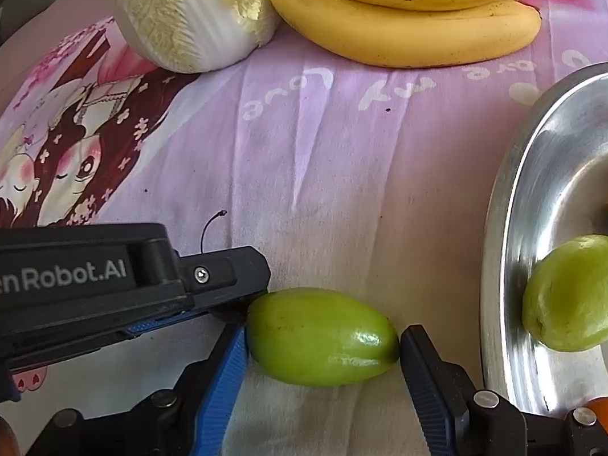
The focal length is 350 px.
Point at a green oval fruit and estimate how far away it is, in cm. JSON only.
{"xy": [306, 334], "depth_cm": 11.3}
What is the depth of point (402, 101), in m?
0.171
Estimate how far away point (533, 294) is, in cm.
10.3
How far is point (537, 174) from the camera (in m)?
0.117
